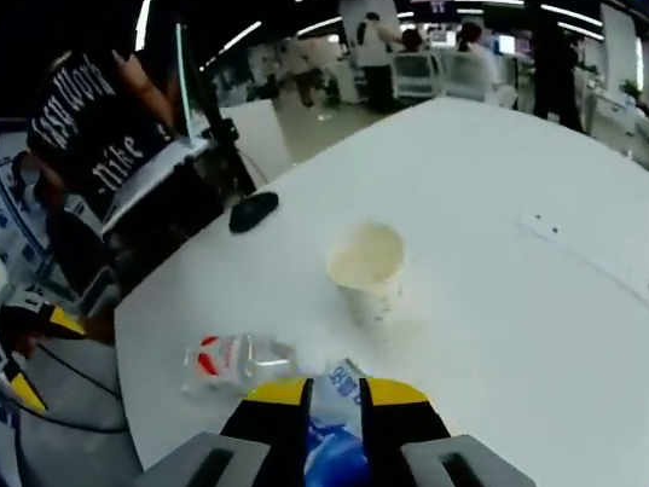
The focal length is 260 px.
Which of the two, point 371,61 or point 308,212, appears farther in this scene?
point 371,61

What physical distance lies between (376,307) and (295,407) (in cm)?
14.0

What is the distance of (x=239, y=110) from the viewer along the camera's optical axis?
1.545m

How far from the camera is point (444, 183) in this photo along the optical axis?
379 millimetres

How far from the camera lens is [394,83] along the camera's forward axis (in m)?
2.154

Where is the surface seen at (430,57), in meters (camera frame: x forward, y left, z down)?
(1.687, -0.924, -1.665)

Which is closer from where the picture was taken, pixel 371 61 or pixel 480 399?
pixel 480 399

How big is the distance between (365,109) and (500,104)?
1994mm

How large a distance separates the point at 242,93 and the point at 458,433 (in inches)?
196.22

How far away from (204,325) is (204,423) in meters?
0.131

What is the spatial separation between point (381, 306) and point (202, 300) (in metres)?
0.258

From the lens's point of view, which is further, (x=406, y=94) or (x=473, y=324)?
(x=406, y=94)

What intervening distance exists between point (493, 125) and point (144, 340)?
35.05 inches

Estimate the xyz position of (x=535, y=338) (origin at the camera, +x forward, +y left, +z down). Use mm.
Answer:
(170, -201, 88)

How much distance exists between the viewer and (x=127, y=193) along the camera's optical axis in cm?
41.5

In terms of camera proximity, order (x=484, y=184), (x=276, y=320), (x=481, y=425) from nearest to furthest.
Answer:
(x=481, y=425)
(x=276, y=320)
(x=484, y=184)

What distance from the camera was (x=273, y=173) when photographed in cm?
192.4

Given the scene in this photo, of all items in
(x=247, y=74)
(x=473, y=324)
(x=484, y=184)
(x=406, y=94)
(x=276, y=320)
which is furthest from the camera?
(x=247, y=74)

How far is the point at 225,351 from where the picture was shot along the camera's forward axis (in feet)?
0.647

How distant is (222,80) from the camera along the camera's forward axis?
3.609 m

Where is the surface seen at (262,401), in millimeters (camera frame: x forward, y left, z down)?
(80, 23, 58)

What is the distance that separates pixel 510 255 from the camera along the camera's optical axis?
24.6cm

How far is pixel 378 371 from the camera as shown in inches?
8.02
